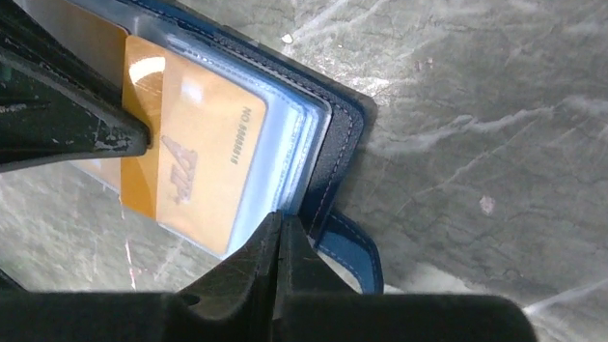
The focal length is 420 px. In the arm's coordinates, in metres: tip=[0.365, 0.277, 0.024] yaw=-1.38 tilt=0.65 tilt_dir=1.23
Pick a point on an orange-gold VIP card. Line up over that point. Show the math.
Orange-gold VIP card: at (204, 115)
Going straight down, the gripper lands at: (298, 206)
Error right in the image ~ -0.031 m
Error up in the image ~ 0.034 m
Image right, in the arm's axes = (cos(yaw), sin(yaw)) = (cos(-1.38), sin(-1.38)) = (0.190, -0.982)
Image up, in the arm's axes = (-sin(yaw), cos(yaw)) = (0.982, 0.190)
Move = error right * image right + error up * image up = -0.031 * (0.190, -0.982) + 0.034 * (0.982, 0.190) = (0.027, 0.037) m
New position = tip + move = (0.365, 0.277) + (0.027, 0.037) = (0.392, 0.314) m
Distance to move = sqrt(0.027**2 + 0.037**2) = 0.046 m
Lined up to begin with (within 0.02 m)? 0.046 >= 0.02, so no
